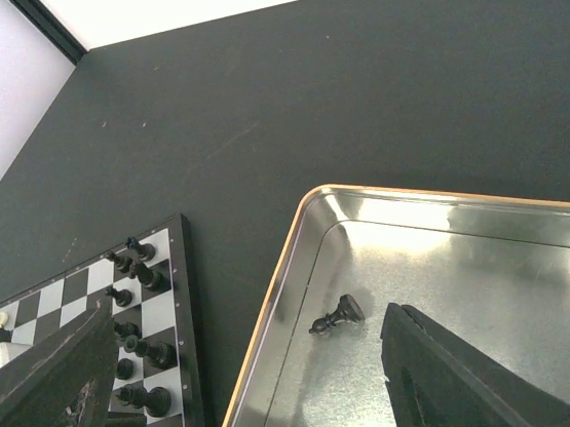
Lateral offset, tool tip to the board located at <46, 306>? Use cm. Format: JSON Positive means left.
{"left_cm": 19.6}
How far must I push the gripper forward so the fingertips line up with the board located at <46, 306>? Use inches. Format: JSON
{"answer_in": 9.1}
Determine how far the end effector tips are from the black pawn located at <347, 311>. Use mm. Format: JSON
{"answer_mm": 181}
